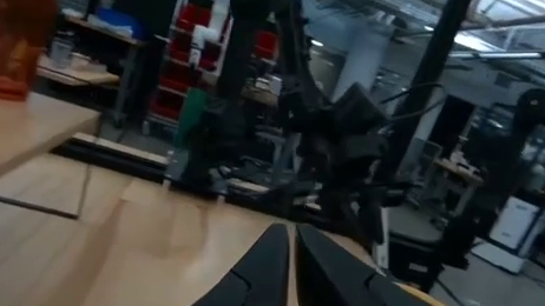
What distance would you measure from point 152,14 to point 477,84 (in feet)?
12.365

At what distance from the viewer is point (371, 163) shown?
54.4cm

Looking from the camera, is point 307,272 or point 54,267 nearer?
point 307,272

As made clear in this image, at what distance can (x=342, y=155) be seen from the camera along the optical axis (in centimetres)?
54.7

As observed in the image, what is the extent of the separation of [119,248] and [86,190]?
177 millimetres

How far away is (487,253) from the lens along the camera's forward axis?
3812 millimetres

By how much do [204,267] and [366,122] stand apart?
0.994 ft

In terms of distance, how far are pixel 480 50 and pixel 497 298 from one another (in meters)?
2.978

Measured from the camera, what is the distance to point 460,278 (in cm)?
318.9

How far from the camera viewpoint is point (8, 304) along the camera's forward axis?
312 mm

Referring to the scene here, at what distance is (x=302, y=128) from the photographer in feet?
1.972

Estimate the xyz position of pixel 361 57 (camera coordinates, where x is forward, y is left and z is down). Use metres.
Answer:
(4.827, -1.095, -1.177)

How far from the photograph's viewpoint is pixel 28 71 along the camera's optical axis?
0.400 m

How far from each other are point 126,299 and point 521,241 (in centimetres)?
432.0

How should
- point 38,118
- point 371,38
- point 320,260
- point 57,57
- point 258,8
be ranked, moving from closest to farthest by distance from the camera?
point 320,260 → point 38,118 → point 258,8 → point 57,57 → point 371,38

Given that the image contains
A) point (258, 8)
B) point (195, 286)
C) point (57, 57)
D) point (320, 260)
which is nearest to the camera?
point (320, 260)

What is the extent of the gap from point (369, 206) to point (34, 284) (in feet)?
1.378

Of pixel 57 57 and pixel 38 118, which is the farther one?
pixel 57 57

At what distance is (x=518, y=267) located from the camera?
3.756 m

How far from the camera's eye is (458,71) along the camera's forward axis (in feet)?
15.459

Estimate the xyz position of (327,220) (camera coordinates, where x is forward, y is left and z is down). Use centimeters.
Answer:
(81.5, -11.7, 14.6)

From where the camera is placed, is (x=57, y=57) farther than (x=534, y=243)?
No

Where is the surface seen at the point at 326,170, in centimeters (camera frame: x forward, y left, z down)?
(56.0, -7.8, 2.6)
